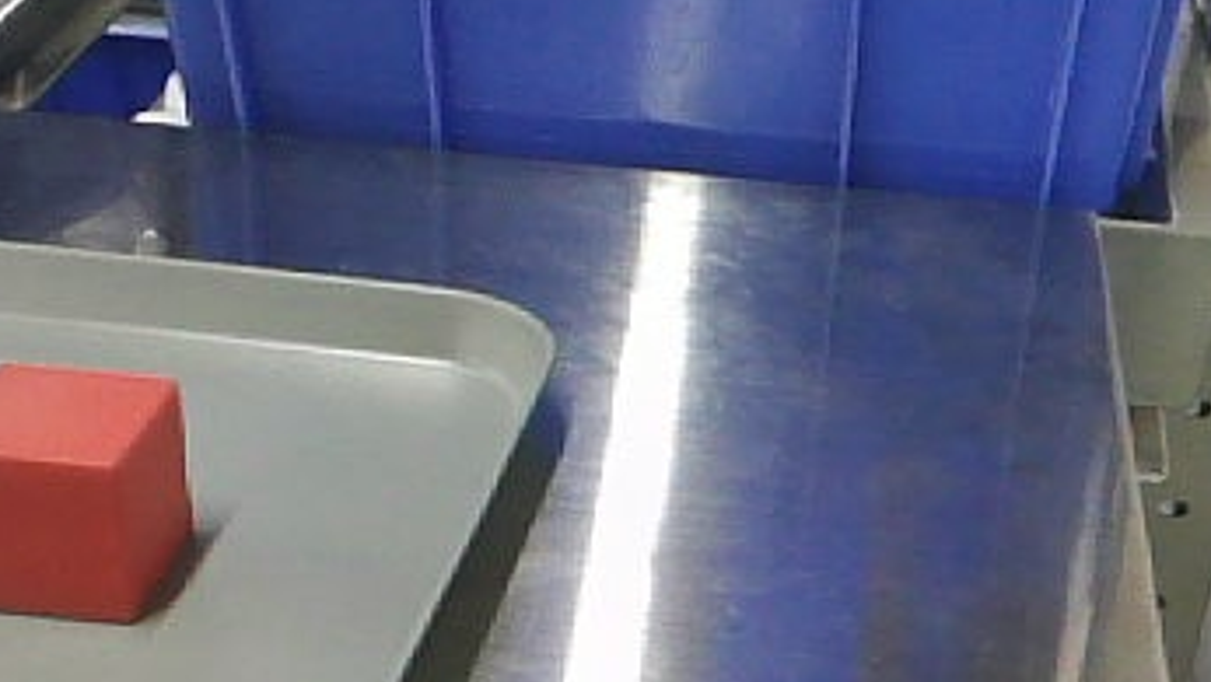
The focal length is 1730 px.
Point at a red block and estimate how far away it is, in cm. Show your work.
Location: (61, 463)
Edge pixels: (47, 614), (64, 369)
Size in the image = √((64 - 47)² + (614 - 369)²) = 246 px
Real size ≈ 4.7 cm
Depth = focal length · real size / size in the image = 1730 · 4.7 / 246 = 33.1 cm
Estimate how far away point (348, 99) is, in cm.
57.4
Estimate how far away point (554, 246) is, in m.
0.504
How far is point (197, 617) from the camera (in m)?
0.338
